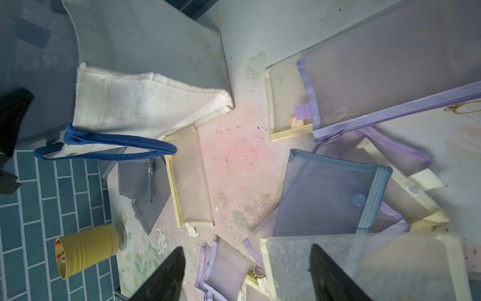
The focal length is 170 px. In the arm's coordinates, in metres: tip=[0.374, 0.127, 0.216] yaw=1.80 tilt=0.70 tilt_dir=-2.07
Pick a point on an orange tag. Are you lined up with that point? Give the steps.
Orange tag: pixel (296, 123)
Going straight down, the gripper lands at: (308, 192)
Gap right in the image ≈ -0.025 m
Gap up in the image ≈ 0.096 m
Image right, in the arm's axes = (cos(yaw), sin(yaw)) = (cos(1.80), sin(1.80)) = (-0.227, 0.974)
Image up, in the arm's axes = (-sin(yaw), cos(yaw)) = (-0.974, -0.227)
Move = gap right * image right + gap up * image up = -0.025 * (-0.227, 0.974) + 0.096 * (-0.974, -0.227) = (-0.088, -0.046) m
New position = tip + move = (0.374, 0.127) + (-0.088, -0.046) = (0.286, 0.081) m
Length of the move = sqrt((-0.088)^2 + (-0.046)^2) = 0.099 m
Lined up (within 0.02 m)? 0.099 >= 0.02, so no
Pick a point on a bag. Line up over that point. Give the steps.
Bag: pixel (328, 204)
Going straight down, the gripper lands at: (308, 192)
Gap right in the image ≈ 0.024 m
Gap up in the image ≈ -0.014 m
Image right, in the arm's axes = (cos(yaw), sin(yaw)) = (cos(1.80), sin(1.80)) = (-0.227, 0.974)
Image up, in the arm's axes = (-sin(yaw), cos(yaw)) = (-0.974, -0.227)
Move = gap right * image right + gap up * image up = 0.024 * (-0.227, 0.974) + (-0.014) * (-0.974, -0.227) = (0.008, 0.027) m
New position = tip + move = (0.374, 0.127) + (0.008, 0.027) = (0.382, 0.154) m
Length of the move = sqrt(0.008^2 + 0.027^2) = 0.028 m
Lined up to begin with (within 0.02 m)? 0.028 >= 0.02, so no
